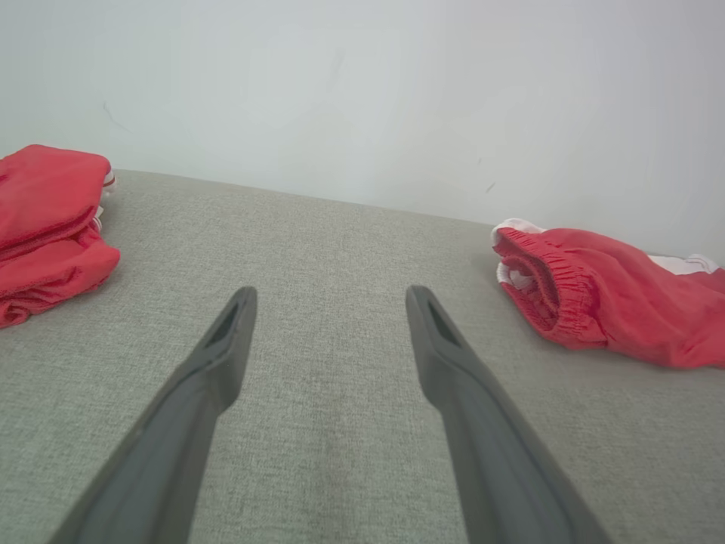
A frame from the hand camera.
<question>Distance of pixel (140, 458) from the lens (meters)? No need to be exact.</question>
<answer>Pixel (140, 458) has a depth from the camera of 0.06 m.</answer>
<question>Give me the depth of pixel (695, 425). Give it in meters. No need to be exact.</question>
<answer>In camera coordinates, pixel (695, 425) has a depth of 0.23 m.</answer>
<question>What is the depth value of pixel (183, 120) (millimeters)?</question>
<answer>Measured from the camera, pixel (183, 120) is 511 mm away.</answer>
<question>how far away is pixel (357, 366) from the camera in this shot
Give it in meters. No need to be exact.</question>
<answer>Pixel (357, 366) lies at roughly 0.21 m from the camera.</answer>
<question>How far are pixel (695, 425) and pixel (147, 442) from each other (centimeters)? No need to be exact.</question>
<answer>The distance from pixel (695, 425) to pixel (147, 442) is 30 cm.</answer>
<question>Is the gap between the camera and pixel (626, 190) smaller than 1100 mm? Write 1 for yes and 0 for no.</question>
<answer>1</answer>
